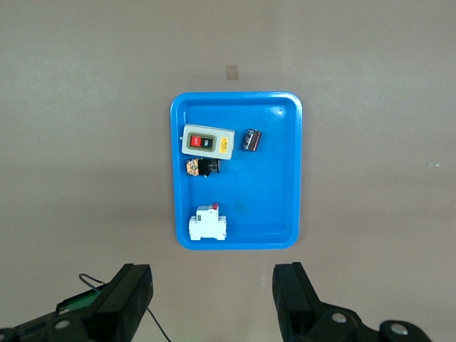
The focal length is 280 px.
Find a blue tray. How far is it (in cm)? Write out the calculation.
Position in the image: (255, 189)
Edges: (235, 93), (237, 249)
Apparent span = sqrt((237 - 235)^2 + (249 - 93)^2) = 156 px
Actual span: about 32.8 cm
Depth = focal length * actual span / apparent span = 280 * 32.8 / 156 = 58.9 cm
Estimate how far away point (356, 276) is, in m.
0.646
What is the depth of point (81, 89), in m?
0.572
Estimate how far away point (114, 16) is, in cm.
54.6
